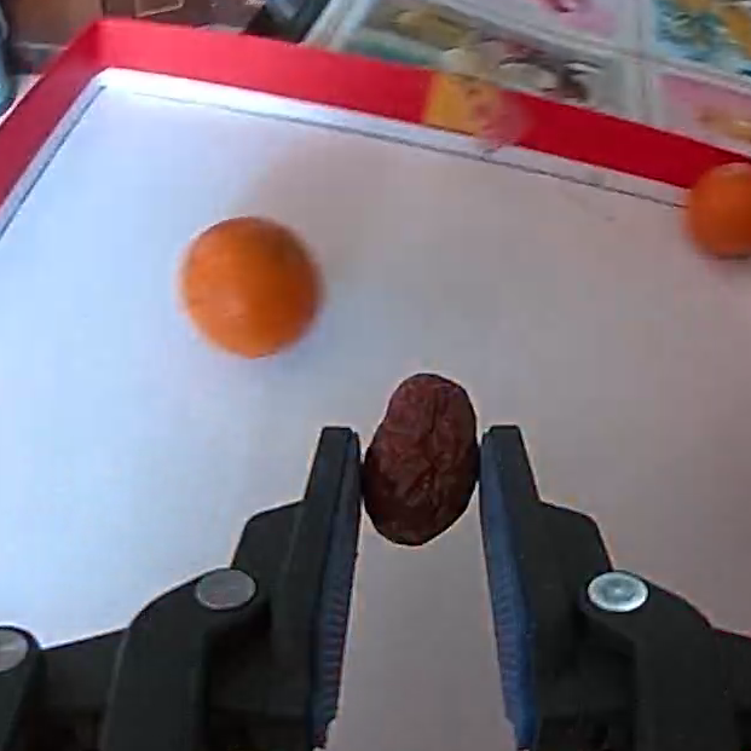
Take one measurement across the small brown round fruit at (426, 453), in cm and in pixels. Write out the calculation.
Physical size ≈ 2.8 cm
Opposite edges: (395, 541), (452, 381)
Size in pixels = √((452 − 395)² + (541 − 381)²) = 170 px
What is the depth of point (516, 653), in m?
0.073
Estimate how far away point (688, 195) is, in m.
0.252
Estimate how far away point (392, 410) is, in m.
0.121
